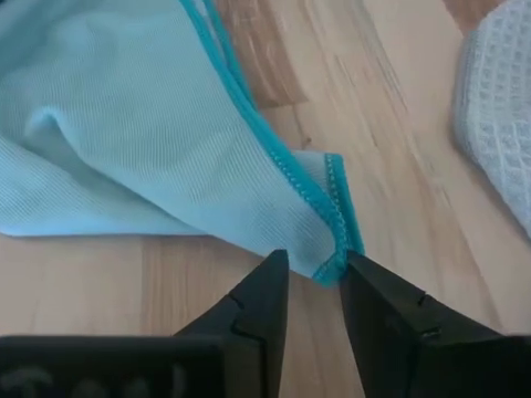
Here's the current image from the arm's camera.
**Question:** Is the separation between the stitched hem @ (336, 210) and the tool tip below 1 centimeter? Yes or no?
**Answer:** No

